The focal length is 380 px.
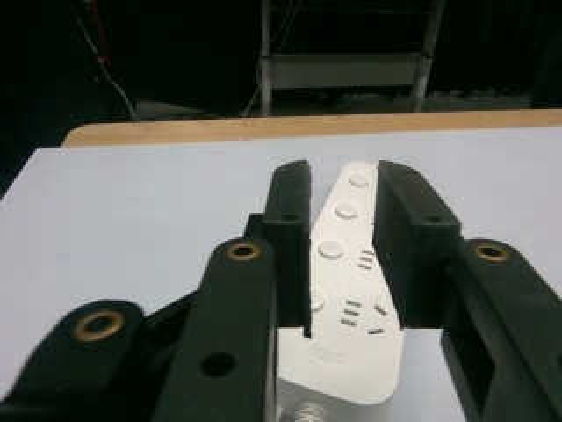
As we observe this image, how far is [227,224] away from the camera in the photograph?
1.001 feet

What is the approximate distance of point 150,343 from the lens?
0.212 ft

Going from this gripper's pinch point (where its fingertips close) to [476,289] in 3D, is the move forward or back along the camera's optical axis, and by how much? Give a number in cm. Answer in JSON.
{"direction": "back", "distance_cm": 4.6}

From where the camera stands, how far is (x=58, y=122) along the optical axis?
4.639 feet

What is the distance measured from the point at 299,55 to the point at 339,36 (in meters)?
0.420

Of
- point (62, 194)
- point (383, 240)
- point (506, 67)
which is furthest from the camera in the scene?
point (506, 67)

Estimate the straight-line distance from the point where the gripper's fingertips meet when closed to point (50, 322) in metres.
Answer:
0.204

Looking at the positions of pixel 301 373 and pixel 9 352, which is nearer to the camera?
pixel 301 373

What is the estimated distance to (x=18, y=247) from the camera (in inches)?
11.16

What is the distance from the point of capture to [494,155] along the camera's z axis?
0.405 meters

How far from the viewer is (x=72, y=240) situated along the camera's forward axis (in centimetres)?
28.9

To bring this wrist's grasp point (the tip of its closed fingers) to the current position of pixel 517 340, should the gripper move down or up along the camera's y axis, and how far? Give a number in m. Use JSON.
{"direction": "down", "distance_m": 0.017}

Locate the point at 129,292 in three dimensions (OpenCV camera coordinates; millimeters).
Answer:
(-94, 51, 248)

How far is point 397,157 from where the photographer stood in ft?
1.308

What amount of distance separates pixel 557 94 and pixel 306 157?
1.654 meters

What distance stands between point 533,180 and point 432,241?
1.203 ft

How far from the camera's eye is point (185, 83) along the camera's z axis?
1.895 m

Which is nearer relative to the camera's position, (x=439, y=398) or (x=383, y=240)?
(x=383, y=240)

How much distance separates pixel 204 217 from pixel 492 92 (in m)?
3.134

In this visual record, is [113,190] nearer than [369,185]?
No

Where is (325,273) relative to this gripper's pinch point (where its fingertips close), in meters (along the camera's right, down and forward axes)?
(0.006, 0.034, 0.112)

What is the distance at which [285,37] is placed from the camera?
6.609 feet

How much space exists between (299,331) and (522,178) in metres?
0.311

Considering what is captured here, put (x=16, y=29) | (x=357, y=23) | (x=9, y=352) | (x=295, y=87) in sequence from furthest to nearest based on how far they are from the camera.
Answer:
(x=357, y=23)
(x=295, y=87)
(x=16, y=29)
(x=9, y=352)

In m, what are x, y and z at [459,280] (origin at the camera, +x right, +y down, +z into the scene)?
(0.035, 0.014, 0.073)

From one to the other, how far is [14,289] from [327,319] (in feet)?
0.646

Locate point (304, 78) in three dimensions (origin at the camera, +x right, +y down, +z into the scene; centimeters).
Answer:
(11.8, -63.9, 183.2)
